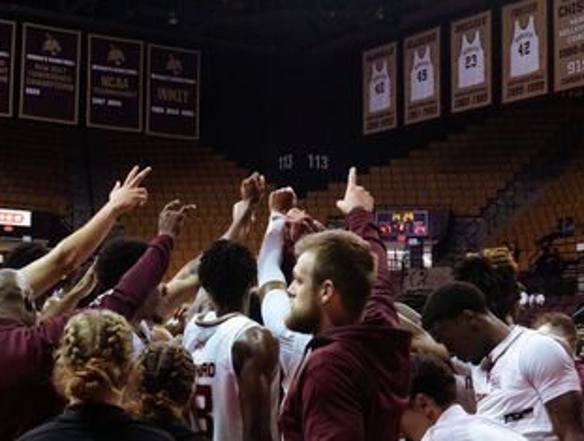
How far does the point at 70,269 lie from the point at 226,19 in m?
18.9

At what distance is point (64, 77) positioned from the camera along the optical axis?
18.9 m

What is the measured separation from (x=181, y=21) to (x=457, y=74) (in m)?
6.72

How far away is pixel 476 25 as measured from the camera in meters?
18.0

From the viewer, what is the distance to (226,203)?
76.9ft

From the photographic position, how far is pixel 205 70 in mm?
24213

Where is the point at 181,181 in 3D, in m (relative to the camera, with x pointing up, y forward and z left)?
(0.85, 24.20, 2.39)

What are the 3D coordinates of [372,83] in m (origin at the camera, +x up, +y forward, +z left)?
(2.37, 19.74, -1.39)

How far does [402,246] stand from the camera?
22.0m

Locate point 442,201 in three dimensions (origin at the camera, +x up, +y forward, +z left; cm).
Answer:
(37, 2323, -306)

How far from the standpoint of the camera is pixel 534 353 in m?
3.70

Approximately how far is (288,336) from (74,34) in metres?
15.8

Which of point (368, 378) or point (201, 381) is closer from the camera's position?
point (368, 378)

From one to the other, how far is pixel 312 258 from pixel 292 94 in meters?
21.6

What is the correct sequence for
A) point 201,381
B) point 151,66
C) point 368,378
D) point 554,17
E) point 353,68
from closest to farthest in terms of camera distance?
point 368,378
point 201,381
point 554,17
point 151,66
point 353,68

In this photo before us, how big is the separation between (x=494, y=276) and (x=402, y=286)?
57.0ft

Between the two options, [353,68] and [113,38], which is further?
[353,68]

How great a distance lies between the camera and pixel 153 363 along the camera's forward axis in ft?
9.68

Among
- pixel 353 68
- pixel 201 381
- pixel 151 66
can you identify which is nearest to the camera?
pixel 201 381

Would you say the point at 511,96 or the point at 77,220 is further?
the point at 77,220

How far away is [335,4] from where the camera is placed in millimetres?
22266

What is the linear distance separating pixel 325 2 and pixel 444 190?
4560 millimetres

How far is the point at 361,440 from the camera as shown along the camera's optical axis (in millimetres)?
2515
